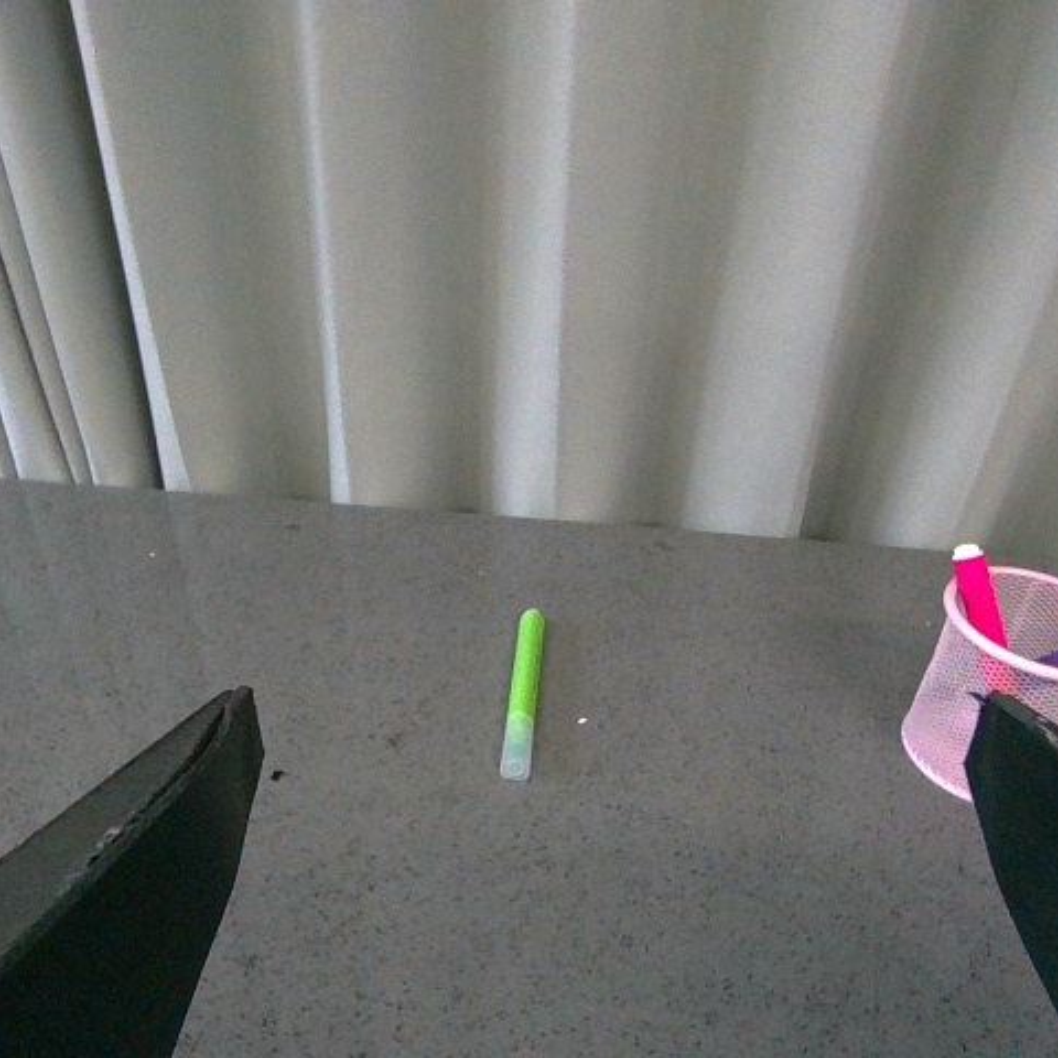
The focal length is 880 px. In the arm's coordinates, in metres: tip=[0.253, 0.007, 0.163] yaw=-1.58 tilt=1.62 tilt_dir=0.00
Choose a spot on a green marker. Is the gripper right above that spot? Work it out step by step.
Green marker: pixel (523, 695)
Spot straight below the gripper: below the picture
Offset right in the picture ~ -0.004 m
Offset up in the picture ~ 0.322 m
Picture right, in the arm's axes = (cos(yaw), sin(yaw)) = (cos(-1.58), sin(-1.58)) = (-0.009, -1.000)
Picture up, in the arm's axes = (-sin(yaw), cos(yaw)) = (1.000, -0.009)
Move = offset right * picture right + offset up * picture up = -0.004 * (-0.009, -1.000) + 0.322 * (1.000, -0.009) = (0.322, 0.001) m
New position = tip + move = (0.253, 0.007) + (0.322, 0.001) = (0.575, 0.008) m
Distance to move = sqrt(0.322**2 + 0.001**2) = 0.322 m
Lined up (within 0.02 m)? 0.322 >= 0.02, so no
